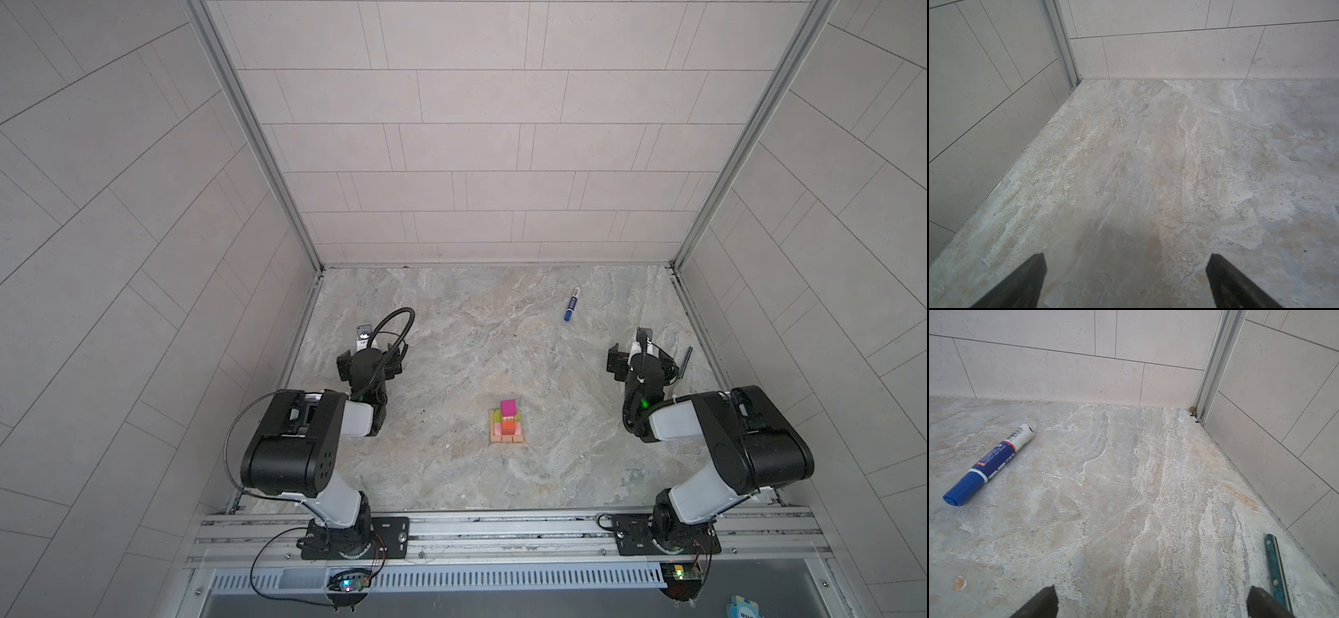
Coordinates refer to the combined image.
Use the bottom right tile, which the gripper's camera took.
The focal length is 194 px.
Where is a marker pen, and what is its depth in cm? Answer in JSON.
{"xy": [988, 464], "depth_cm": 21.6}
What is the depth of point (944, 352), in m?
0.32
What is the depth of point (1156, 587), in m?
0.18
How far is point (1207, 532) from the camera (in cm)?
23.3
